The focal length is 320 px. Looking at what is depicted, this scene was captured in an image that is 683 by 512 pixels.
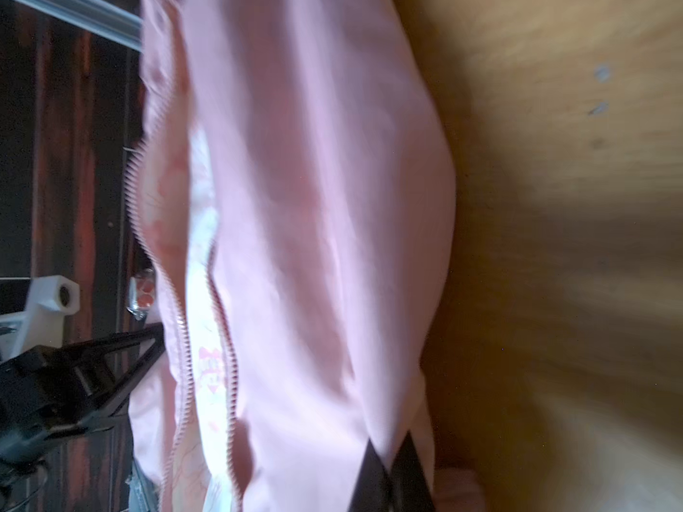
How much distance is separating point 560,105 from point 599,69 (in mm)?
15

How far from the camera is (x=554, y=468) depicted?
107mm

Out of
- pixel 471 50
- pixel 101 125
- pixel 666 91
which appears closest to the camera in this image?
pixel 666 91

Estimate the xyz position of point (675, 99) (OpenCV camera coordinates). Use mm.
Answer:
(100, -44, 85)

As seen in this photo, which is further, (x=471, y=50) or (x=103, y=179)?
(x=103, y=179)

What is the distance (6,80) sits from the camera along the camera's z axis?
585 mm

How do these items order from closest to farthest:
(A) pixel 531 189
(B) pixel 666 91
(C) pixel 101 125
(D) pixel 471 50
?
(B) pixel 666 91 → (A) pixel 531 189 → (D) pixel 471 50 → (C) pixel 101 125

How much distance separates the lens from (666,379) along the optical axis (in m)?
0.083

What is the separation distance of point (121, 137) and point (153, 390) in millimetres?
533

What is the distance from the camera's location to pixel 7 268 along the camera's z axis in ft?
1.976

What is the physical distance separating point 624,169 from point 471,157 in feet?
0.185

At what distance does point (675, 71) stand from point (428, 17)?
0.106 meters

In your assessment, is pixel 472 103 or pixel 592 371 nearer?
pixel 592 371

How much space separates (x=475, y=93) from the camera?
0.136m

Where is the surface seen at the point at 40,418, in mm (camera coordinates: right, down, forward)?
(-220, 113, 273)

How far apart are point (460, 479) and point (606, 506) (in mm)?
54

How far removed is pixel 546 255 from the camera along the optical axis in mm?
112

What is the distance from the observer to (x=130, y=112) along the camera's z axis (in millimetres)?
679

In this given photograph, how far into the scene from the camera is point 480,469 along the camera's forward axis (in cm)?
12.9

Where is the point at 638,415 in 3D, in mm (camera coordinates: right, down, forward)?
(93, 47, 88)

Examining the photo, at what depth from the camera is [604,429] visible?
3.75 inches

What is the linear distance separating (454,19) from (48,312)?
1.305 ft
